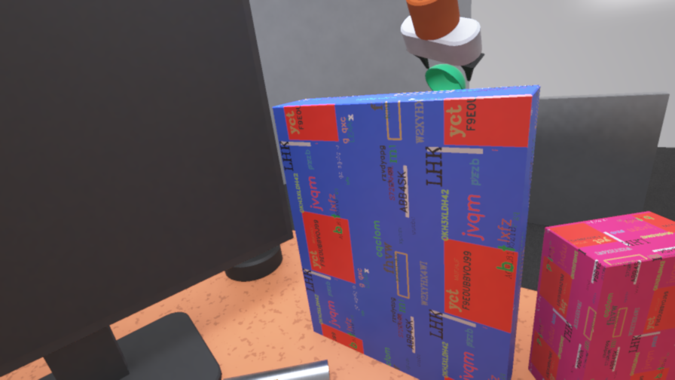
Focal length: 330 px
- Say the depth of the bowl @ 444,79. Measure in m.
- Approximately 0.681 m.
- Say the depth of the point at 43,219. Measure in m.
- Approximately 0.294 m.
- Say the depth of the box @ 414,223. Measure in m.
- Approximately 0.274 m.
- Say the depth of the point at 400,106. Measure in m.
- Approximately 0.245 m.
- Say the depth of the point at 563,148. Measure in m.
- Approximately 2.058 m.
